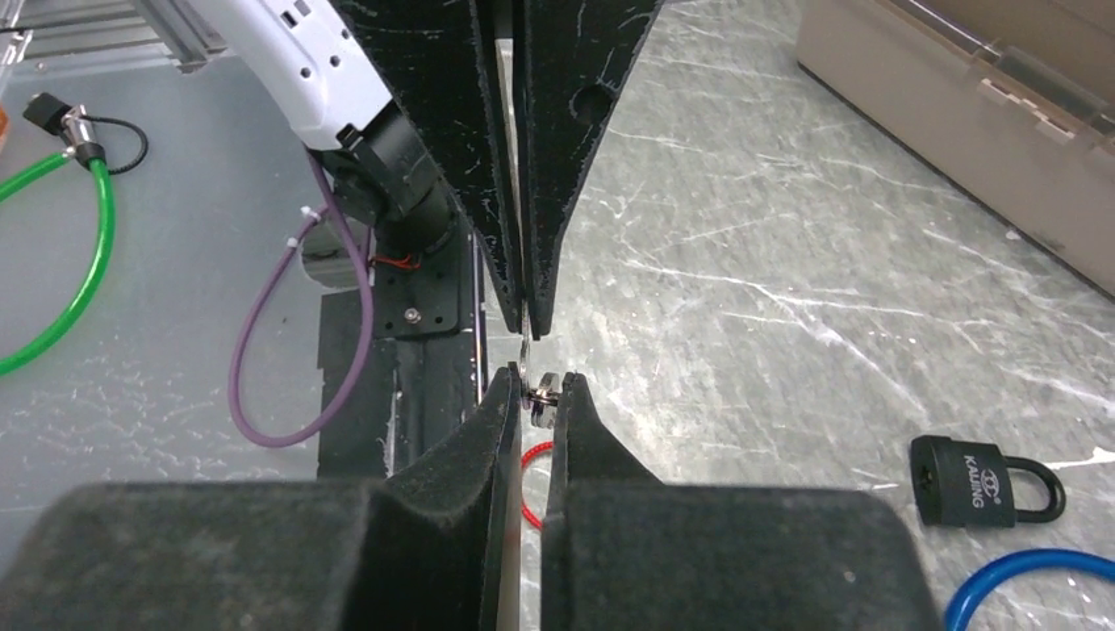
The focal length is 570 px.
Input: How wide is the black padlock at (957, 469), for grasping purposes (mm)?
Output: 51 mm
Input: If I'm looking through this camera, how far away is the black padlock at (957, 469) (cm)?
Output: 36 cm
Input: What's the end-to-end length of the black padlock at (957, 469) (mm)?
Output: 91 mm
